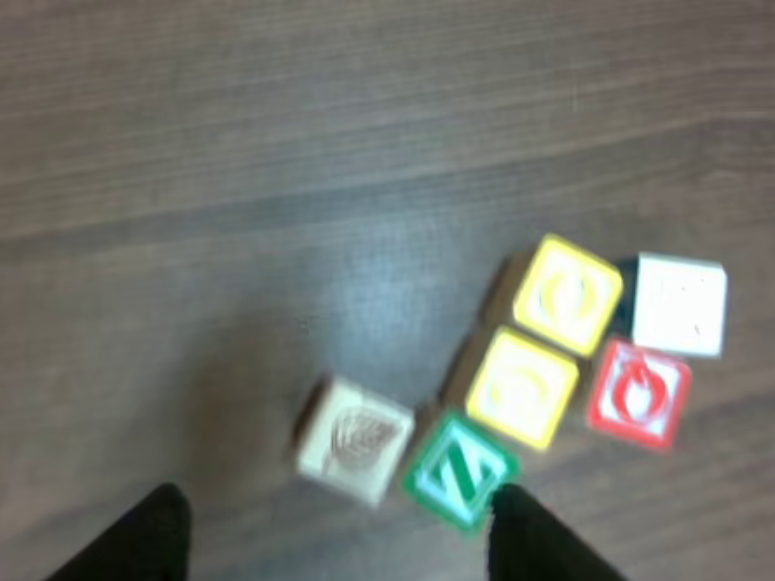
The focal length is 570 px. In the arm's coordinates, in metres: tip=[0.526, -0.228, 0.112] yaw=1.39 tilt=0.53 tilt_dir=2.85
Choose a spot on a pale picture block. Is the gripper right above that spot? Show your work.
Pale picture block: at (358, 428)
Spot straight below the gripper: (311, 442)
Gap right in the image: about 0.015 m
Gap up in the image: about 0.005 m
Image right, in the arm's axes = (cos(yaw), sin(yaw)) = (cos(1.39), sin(1.39)) = (0.180, 0.984)
Image up, in the arm's axes = (-sin(yaw), cos(yaw)) = (-0.984, 0.180)
Move = gap right * image right + gap up * image up = 0.015 * (0.180, 0.984) + 0.005 * (-0.984, 0.180) = (-0.002, 0.016) m
Goal = tip + move = (0.526, -0.228) + (-0.002, 0.016) = (0.524, -0.212) m
Length of the move = sqrt((-0.002)^2 + 0.016^2) = 0.016 m
Lined up (within 0.02 m)? 0.016 < 0.02, so yes
